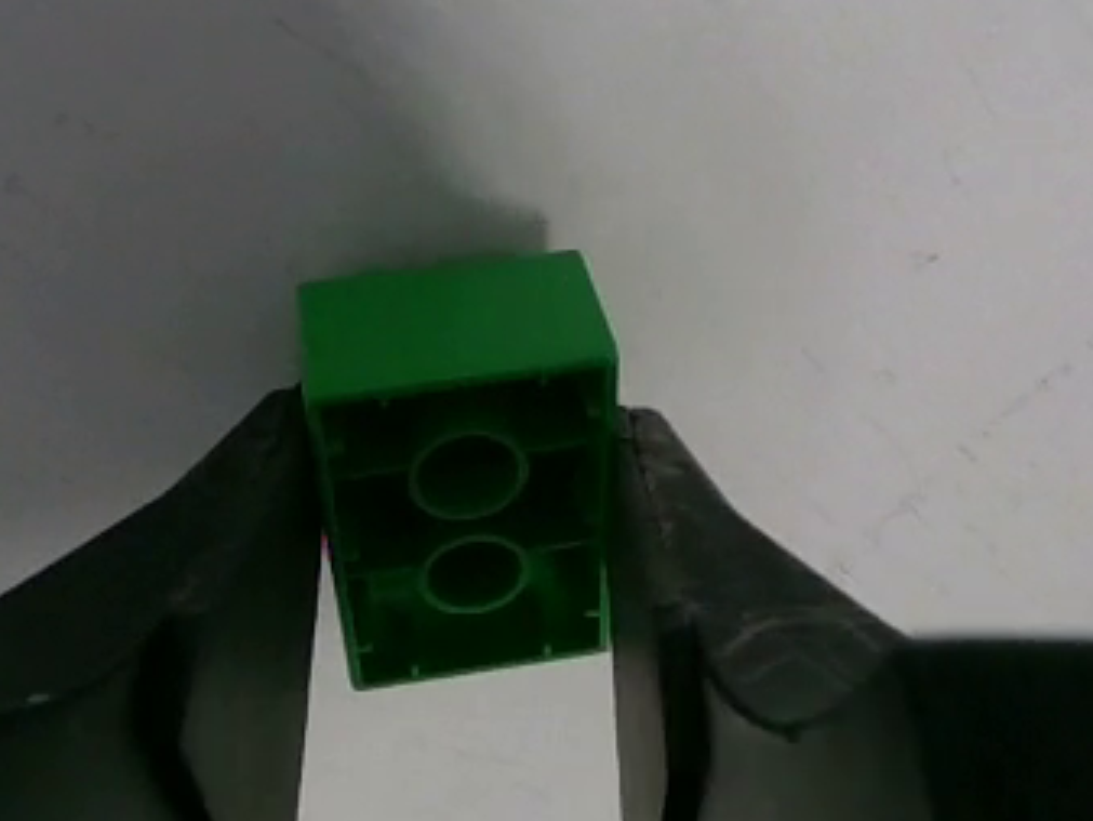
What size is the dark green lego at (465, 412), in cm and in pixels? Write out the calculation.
Physical size ≈ 4.7 cm
Edge pixels: (444, 266), (501, 662)
Apparent size = √((501 - 444)² + (662 - 266)²) = 400 px
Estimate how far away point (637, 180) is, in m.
0.15
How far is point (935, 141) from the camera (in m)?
0.15
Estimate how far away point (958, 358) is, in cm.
17.8
